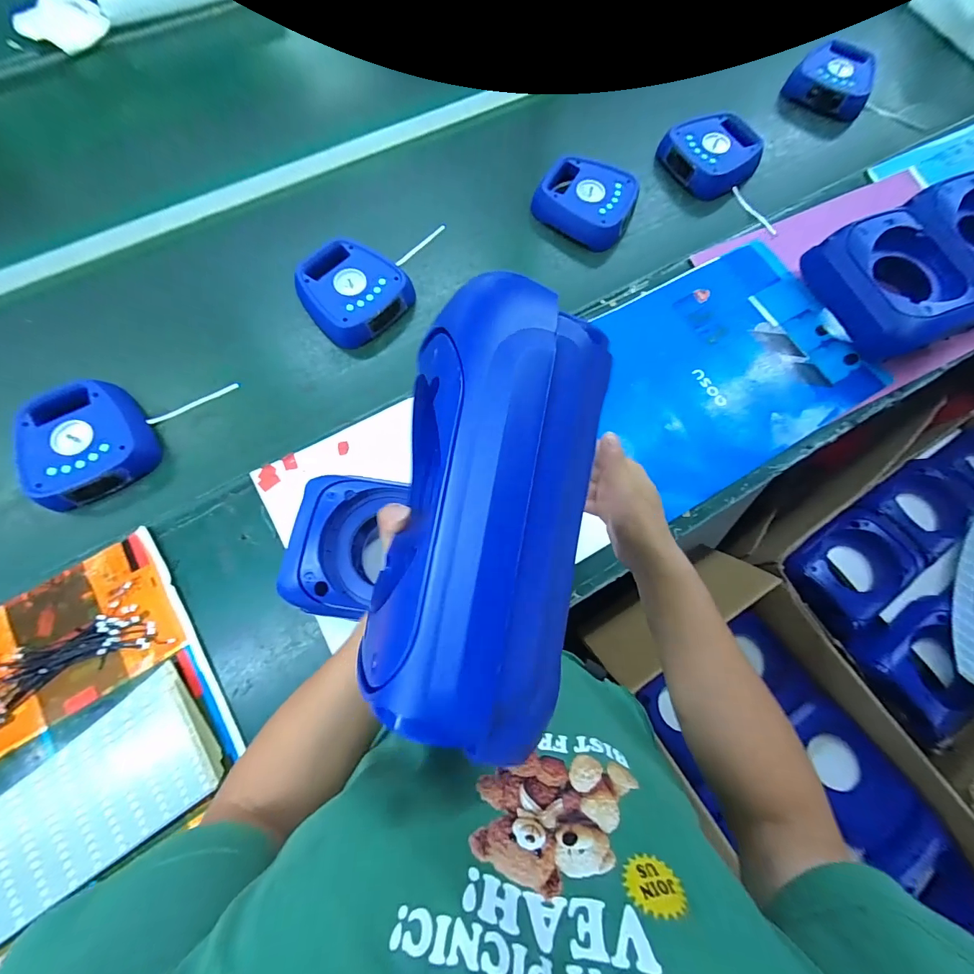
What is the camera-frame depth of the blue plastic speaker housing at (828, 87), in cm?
83.8
